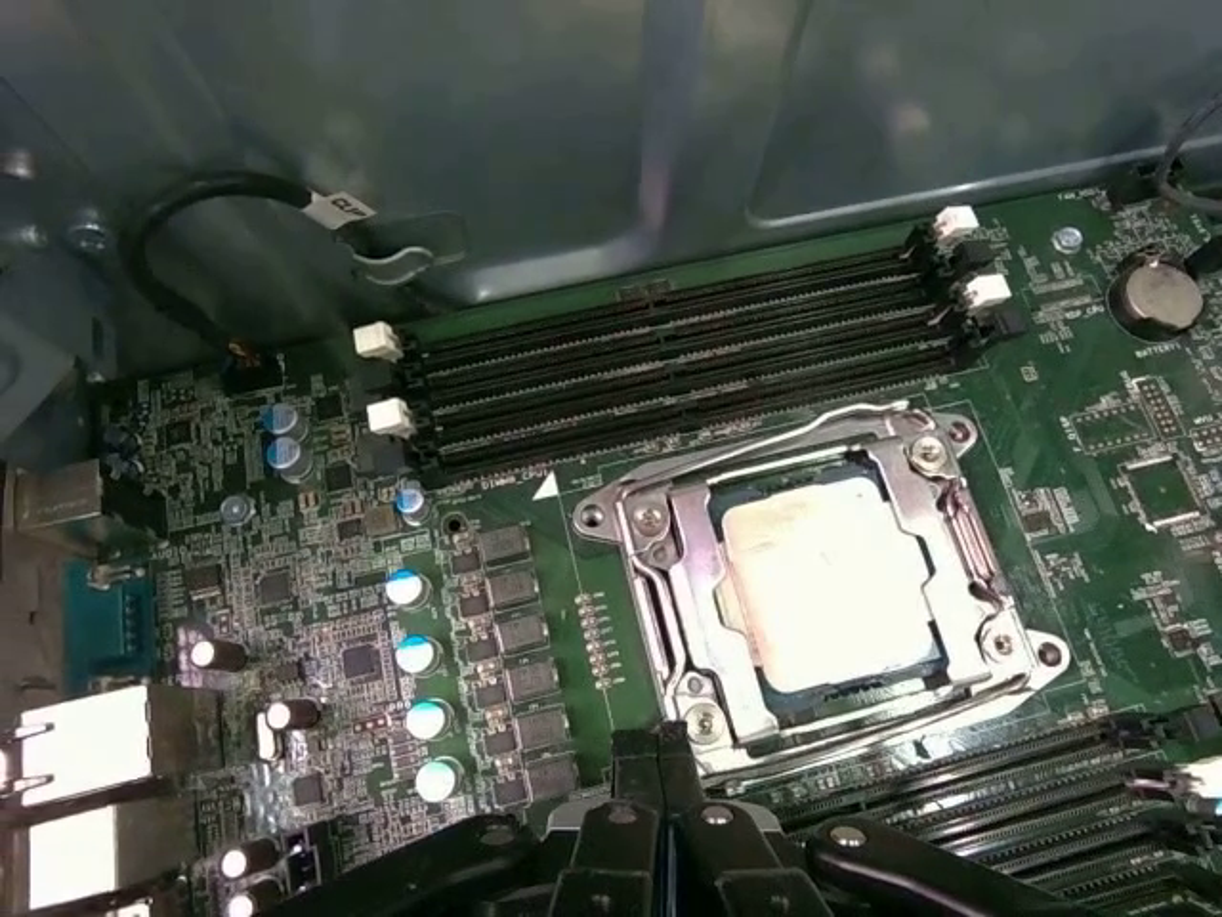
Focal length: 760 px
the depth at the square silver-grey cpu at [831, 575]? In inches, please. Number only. 6.7
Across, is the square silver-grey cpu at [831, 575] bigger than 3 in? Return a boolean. False
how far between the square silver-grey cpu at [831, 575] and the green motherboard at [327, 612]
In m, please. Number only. 0.114
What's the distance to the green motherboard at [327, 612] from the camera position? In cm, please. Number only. 17.3
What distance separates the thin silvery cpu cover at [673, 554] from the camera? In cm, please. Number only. 17.4
